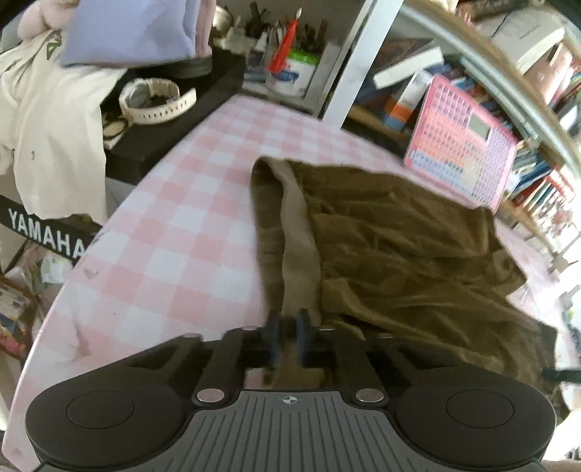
the pink checked table seen at column 174, row 232 further than 100 millimeters from cam
Answer: Yes
the olive-brown shorts seen at column 392, row 247 further than 560 millimeters from cam
Answer: No
the surface at column 315, row 226 further than 200 millimeters from cam
Answer: Yes
